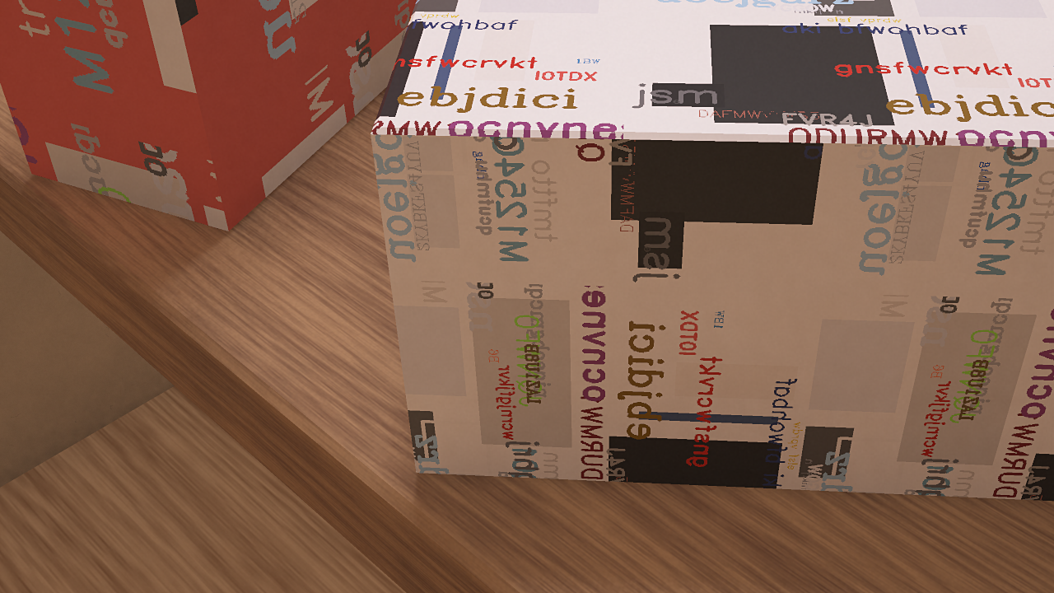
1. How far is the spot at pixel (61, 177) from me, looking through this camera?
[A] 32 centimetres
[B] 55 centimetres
[A] 32 centimetres
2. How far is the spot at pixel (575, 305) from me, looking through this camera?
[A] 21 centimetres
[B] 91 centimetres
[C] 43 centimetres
[A] 21 centimetres
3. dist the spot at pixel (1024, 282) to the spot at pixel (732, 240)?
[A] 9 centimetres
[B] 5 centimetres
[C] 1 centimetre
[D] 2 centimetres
[B] 5 centimetres
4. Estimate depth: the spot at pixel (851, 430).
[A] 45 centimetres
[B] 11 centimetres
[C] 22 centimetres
[C] 22 centimetres
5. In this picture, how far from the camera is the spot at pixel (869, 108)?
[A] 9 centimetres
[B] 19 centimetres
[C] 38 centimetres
[B] 19 centimetres
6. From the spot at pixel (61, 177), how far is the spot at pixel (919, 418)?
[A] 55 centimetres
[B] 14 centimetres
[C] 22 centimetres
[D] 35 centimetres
[C] 22 centimetres
